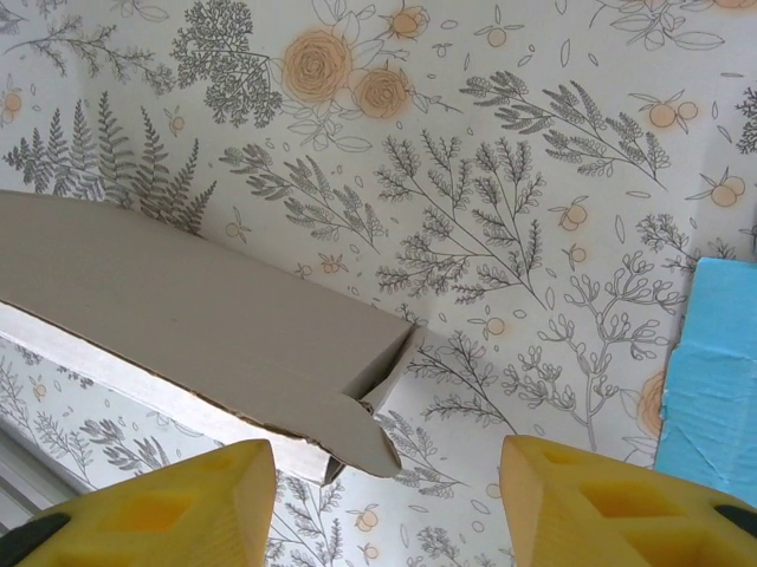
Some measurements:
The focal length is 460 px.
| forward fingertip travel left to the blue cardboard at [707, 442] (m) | 0.092 |
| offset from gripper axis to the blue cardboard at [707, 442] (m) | right 0.153, down 0.087 |
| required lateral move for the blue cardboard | right |
